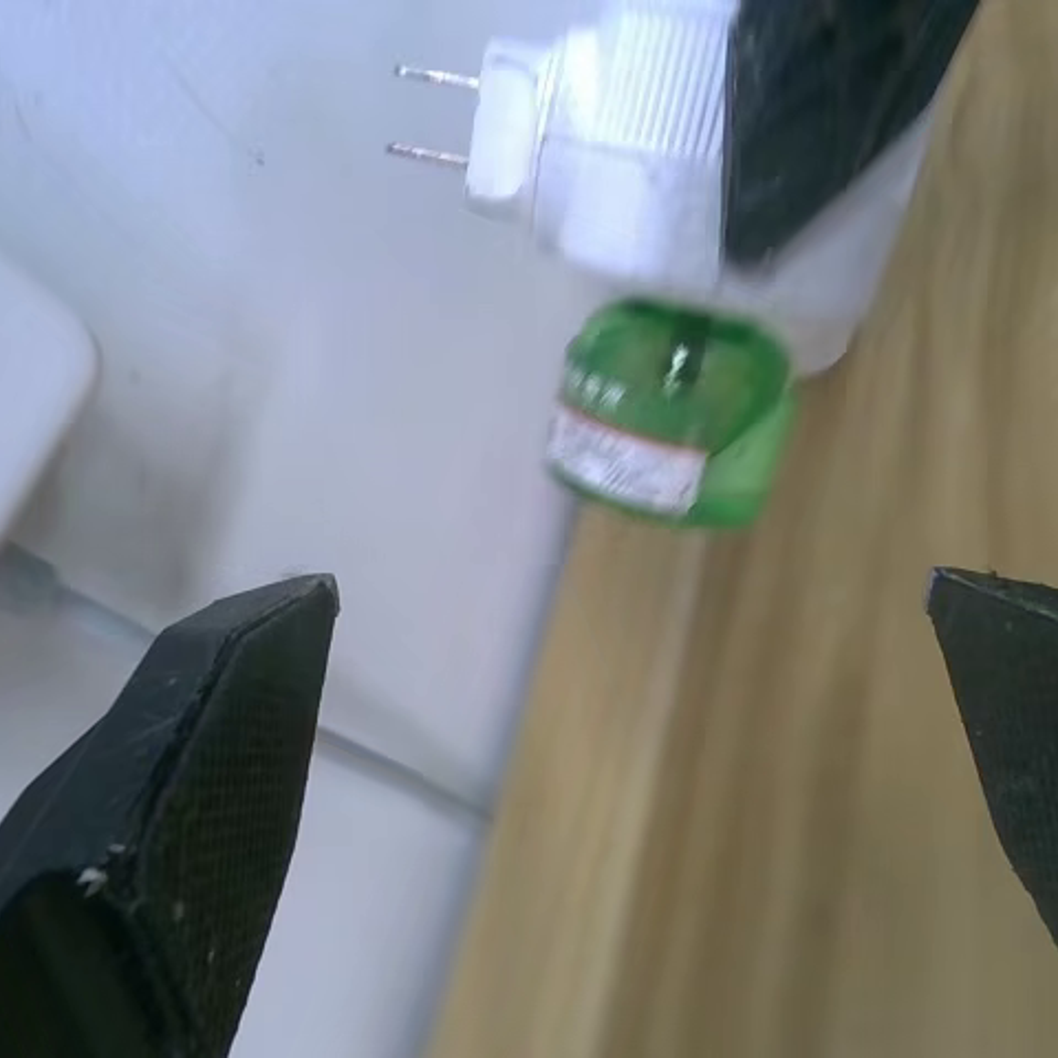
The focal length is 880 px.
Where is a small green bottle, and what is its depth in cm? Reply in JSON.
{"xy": [675, 413], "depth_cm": 13.1}
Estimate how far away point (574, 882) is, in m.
0.249
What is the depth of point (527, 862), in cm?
26.1
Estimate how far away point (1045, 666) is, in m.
0.079
